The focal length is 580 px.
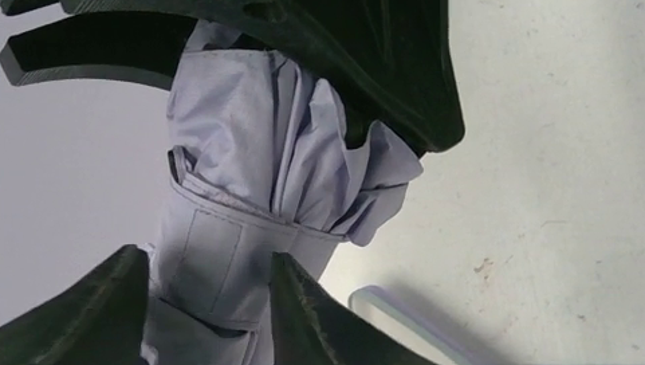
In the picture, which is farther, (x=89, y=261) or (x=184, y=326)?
(x=89, y=261)

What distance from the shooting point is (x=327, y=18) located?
0.467 ft

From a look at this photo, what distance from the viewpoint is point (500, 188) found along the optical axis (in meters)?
0.461

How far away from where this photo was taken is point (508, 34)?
0.469 meters

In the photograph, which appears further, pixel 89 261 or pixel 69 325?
pixel 89 261

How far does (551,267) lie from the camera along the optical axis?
430mm

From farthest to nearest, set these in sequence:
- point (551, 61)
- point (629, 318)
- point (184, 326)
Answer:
point (551, 61) → point (629, 318) → point (184, 326)

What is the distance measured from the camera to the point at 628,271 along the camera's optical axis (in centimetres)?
39.7

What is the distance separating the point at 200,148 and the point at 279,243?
0.107ft

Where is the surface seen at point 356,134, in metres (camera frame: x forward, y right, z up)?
(0.153, 0.008, 0.012)

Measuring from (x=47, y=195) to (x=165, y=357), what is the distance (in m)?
0.525

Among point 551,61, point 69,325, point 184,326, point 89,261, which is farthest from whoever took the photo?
point 89,261

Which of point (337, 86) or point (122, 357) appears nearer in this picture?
point (122, 357)

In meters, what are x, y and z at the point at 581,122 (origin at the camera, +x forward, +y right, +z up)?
(0.425, 0.172, 0.040)

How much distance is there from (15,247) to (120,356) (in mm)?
528

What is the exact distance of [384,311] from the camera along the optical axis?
46.5 centimetres

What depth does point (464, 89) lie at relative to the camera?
1.606 ft

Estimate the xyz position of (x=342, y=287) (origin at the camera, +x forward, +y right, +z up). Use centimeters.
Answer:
(56.1, 1.7, -10.0)

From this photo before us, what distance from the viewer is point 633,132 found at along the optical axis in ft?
1.320

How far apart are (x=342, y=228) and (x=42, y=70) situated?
9.4cm

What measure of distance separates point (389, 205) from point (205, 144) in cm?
5.7

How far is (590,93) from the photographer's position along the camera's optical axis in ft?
1.386

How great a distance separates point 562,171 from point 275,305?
351 mm
